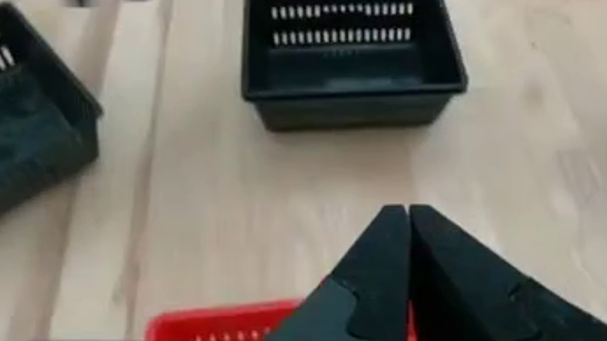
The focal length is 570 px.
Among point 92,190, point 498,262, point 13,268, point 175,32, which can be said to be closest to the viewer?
point 498,262

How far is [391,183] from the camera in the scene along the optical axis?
40.2 centimetres

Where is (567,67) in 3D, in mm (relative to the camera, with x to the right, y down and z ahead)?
(225, -87, 466)

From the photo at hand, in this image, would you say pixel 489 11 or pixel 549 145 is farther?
pixel 489 11

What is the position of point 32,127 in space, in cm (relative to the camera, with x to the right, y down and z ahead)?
(-19.8, -3.2, 43.6)

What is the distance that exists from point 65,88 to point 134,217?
0.348 ft

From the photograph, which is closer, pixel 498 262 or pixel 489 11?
pixel 498 262

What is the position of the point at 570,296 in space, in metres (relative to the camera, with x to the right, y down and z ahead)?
(0.168, 0.079, 0.352)

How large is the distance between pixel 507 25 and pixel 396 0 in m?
0.125

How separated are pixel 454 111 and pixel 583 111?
0.343 feet

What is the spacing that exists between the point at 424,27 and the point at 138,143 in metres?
0.237

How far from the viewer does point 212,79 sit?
0.462m

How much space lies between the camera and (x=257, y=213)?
1.281 ft

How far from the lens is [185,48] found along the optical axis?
48.3 cm

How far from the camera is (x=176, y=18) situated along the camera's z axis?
1.659 feet

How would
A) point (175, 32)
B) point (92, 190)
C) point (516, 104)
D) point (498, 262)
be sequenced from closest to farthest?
point (498, 262), point (92, 190), point (516, 104), point (175, 32)

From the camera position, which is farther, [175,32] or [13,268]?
[175,32]

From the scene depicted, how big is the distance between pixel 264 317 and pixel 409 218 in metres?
0.199

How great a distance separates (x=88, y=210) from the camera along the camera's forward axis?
0.395m

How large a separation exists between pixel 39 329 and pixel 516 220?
30.5 cm

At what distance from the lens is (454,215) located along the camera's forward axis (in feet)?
1.268

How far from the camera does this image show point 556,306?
65mm

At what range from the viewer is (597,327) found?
0.200 ft
